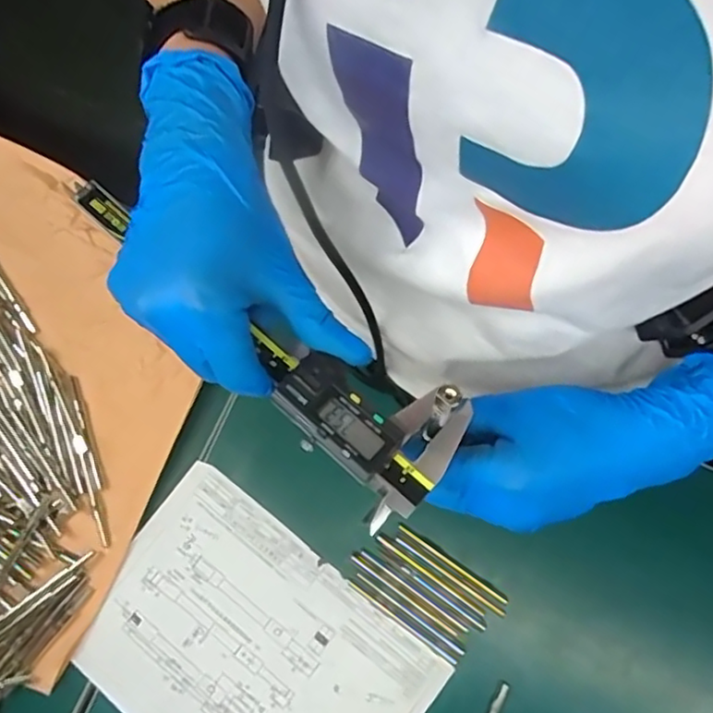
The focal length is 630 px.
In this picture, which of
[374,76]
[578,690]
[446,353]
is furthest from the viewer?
[578,690]

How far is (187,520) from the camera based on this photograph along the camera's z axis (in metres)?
0.581

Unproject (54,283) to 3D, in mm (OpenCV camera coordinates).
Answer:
(-291, -71, 610)

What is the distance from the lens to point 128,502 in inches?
22.70

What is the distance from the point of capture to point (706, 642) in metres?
0.555

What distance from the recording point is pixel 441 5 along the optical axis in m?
0.194

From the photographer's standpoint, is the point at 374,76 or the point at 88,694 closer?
the point at 374,76

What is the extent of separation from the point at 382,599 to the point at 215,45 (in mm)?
454

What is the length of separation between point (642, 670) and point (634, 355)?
0.339 m

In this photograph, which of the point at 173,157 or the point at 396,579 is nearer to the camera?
the point at 173,157

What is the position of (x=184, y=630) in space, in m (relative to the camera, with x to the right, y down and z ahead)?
(-0.154, 0.244, 0.565)

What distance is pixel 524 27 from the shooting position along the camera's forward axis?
190 millimetres

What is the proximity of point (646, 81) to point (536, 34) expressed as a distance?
35 millimetres

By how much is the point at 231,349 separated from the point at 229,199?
63 mm

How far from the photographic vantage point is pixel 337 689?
1.809 feet

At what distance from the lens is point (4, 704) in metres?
0.555

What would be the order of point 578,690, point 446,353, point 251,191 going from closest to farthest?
point 251,191
point 446,353
point 578,690

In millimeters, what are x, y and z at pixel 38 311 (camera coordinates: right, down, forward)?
(-309, -43, 616)

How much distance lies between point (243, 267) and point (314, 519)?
37.0 cm

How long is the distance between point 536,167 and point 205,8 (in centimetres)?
19.6

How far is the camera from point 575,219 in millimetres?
215

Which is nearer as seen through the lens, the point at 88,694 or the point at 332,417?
the point at 332,417

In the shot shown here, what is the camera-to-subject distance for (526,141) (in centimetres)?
20.2
